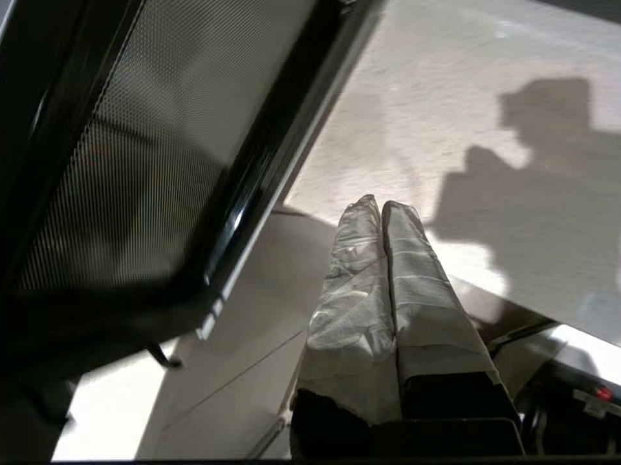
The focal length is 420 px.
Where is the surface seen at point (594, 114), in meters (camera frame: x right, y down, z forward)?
(0.243, -0.101, 0.340)

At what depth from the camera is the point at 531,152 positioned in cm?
35.8

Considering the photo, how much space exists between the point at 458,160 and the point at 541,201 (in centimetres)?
8.1

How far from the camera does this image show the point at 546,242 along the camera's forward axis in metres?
0.355

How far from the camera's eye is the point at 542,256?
356mm

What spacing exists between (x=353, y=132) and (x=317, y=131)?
0.037 m

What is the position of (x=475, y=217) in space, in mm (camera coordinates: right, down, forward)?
(153, -13, 375)

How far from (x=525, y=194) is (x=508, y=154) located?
1.54 inches

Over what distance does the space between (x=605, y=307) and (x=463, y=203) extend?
149mm

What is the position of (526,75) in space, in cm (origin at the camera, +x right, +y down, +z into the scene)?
(19.2, -14.0, 35.9)

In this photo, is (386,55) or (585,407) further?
(585,407)

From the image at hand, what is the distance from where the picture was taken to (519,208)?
362 millimetres

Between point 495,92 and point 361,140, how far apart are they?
129mm

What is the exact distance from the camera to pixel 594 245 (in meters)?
0.342

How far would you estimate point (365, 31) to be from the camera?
0.406m

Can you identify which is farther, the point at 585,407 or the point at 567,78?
the point at 585,407

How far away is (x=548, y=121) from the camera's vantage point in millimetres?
353

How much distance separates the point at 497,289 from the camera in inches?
14.55

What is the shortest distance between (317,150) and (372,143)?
5.7 centimetres

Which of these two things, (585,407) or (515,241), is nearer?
(515,241)

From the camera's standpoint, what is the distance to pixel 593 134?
0.341 metres
